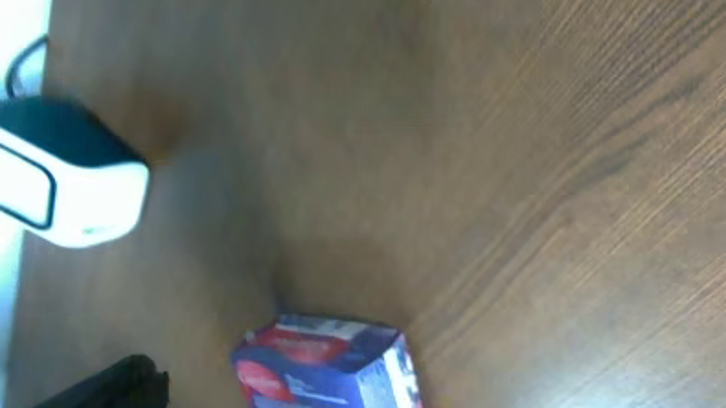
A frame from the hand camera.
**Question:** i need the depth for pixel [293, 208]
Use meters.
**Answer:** It's about 0.433 meters away.

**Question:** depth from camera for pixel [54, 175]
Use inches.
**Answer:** Around 18.7 inches.

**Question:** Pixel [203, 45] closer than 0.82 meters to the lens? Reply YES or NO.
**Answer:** YES

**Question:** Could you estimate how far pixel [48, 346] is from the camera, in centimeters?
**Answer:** Estimated at 78.8 centimeters.

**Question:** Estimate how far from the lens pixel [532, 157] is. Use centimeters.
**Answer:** 30.8 centimeters, roughly.

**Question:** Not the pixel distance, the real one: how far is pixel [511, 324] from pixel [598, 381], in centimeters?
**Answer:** About 5.9 centimeters.

